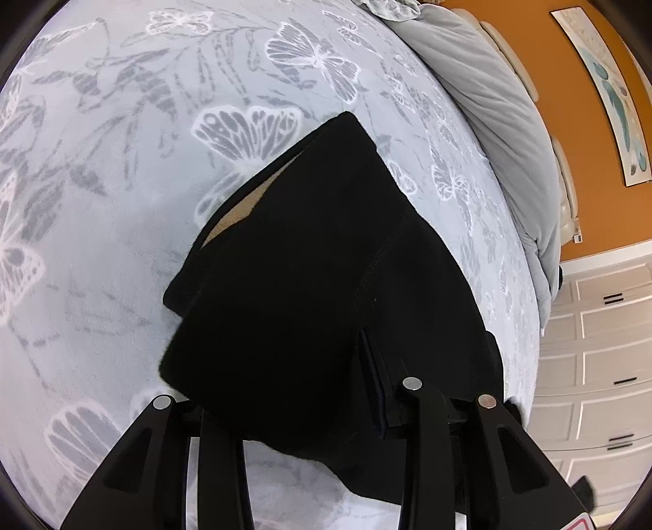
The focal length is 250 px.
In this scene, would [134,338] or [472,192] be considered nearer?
[134,338]

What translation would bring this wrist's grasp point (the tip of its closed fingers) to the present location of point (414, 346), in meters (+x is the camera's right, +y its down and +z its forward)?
(0.064, 0.019, 0.044)

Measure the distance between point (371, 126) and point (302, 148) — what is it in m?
0.11

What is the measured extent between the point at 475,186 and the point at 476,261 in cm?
20.1

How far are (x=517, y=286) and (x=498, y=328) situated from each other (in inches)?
12.01

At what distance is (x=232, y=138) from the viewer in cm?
12.5

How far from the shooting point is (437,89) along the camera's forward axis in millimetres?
484

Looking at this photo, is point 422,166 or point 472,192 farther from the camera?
point 472,192

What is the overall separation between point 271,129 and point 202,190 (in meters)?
0.07

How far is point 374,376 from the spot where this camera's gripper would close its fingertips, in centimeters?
4.8

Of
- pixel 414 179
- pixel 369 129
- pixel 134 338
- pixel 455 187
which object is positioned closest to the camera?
pixel 134 338

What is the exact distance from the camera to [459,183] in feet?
1.16

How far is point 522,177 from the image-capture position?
23.60 inches

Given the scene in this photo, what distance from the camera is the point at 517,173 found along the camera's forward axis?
602 millimetres

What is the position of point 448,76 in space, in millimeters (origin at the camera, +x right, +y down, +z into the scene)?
(350, -569, 497)

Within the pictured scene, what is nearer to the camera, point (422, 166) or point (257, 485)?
point (257, 485)

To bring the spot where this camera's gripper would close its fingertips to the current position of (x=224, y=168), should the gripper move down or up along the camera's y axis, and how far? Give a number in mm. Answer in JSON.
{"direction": "up", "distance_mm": 92}

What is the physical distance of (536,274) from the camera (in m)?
0.86

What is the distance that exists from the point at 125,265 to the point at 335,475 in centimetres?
17.2

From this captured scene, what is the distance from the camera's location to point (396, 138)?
9.63 inches

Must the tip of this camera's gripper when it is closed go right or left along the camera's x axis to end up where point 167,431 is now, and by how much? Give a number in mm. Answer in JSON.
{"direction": "left", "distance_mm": 48}

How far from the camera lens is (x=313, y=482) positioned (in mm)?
118

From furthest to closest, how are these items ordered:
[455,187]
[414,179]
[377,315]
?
[455,187] > [414,179] > [377,315]

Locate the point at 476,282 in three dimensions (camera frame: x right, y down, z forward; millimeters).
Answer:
(216, 12, 320)

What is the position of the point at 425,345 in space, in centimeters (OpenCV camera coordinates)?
(7.8, 5.7, 18.4)

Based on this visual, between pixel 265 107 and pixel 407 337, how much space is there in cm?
19.1

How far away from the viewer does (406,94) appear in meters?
0.31
